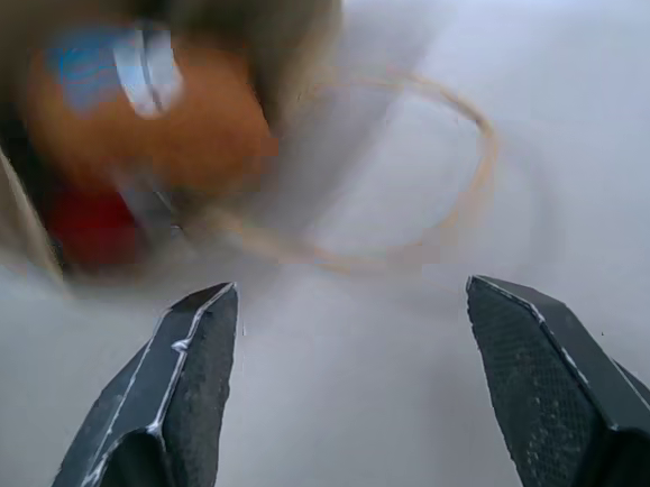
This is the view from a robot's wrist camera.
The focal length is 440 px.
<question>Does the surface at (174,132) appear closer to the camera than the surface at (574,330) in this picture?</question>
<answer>No.</answer>
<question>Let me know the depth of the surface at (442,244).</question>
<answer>16.7 centimetres.</answer>
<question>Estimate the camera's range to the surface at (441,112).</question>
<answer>20.3 centimetres.</answer>
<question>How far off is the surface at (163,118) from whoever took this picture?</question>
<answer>16.1 centimetres.</answer>
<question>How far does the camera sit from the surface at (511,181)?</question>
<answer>17.2 centimetres.</answer>
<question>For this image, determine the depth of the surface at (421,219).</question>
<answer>17.7 centimetres.</answer>
